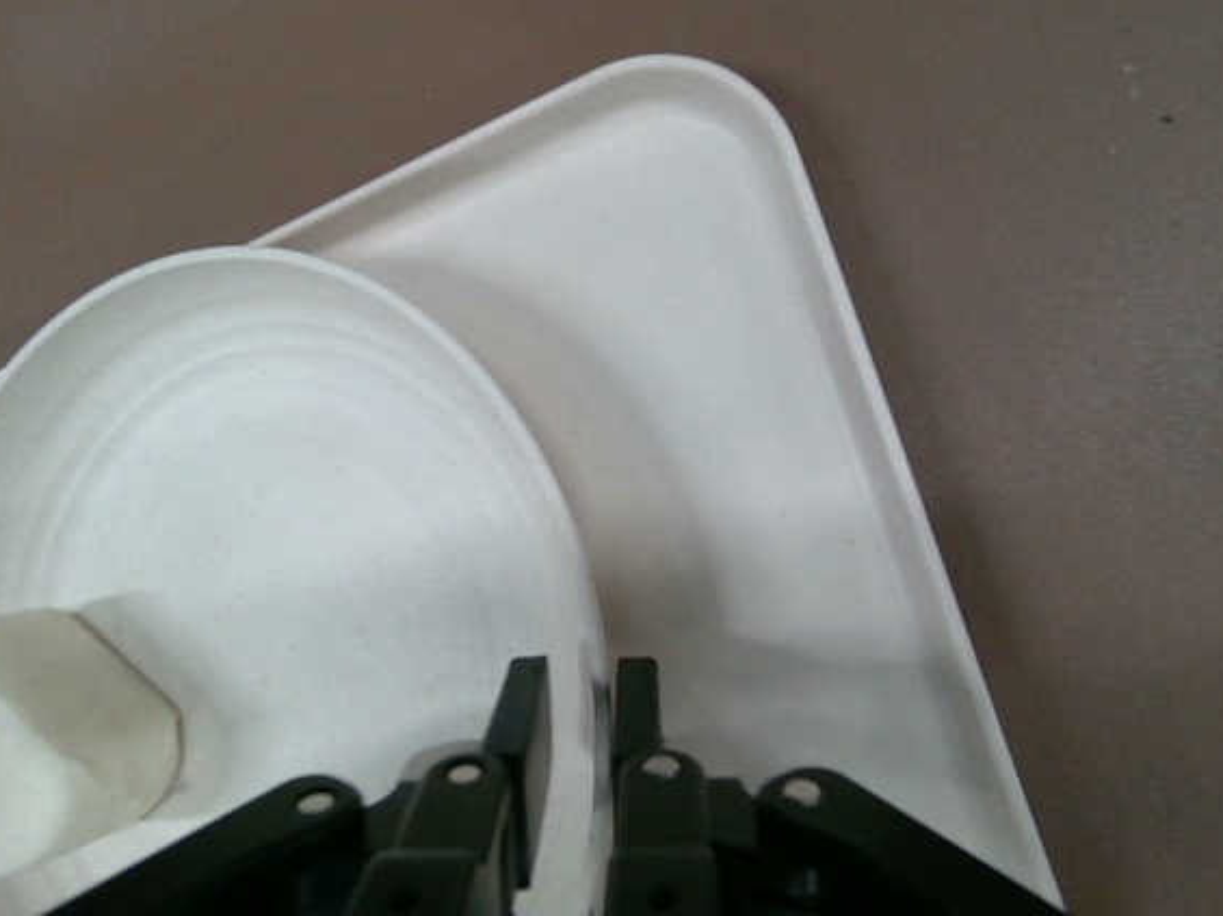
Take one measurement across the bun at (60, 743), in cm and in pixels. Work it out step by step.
Physical span: about 5.7 cm
Edge pixels: (60, 611), (60, 854)
Span in the image = 854 - 611 = 243 px
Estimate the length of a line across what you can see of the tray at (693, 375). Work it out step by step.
Physical span: about 17.2 cm
Edge pixels: (481, 128), (1027, 803)
Span in the image = sqrt((1027 - 481)^2 + (803 - 128)^2) = 868 px
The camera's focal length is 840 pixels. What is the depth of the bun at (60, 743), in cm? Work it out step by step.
Distance from the camera = focal length * physical span / span in the image = 840 * 5.7 / 243 = 19.7 cm
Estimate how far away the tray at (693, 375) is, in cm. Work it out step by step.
Distance from the camera = focal length * physical span / span in the image = 840 * 17.2 / 868 = 16.6 cm
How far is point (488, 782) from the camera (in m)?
0.115
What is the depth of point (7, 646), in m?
0.191
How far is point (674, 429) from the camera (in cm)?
17.7
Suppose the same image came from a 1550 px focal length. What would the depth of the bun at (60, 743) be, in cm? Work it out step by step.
Distance from the camera = focal length * physical span / span in the image = 1550 * 5.7 / 243 = 36.4 cm
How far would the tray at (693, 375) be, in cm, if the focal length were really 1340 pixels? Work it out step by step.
Distance from the camera = focal length * physical span / span in the image = 1340 * 17.2 / 868 = 26.6 cm
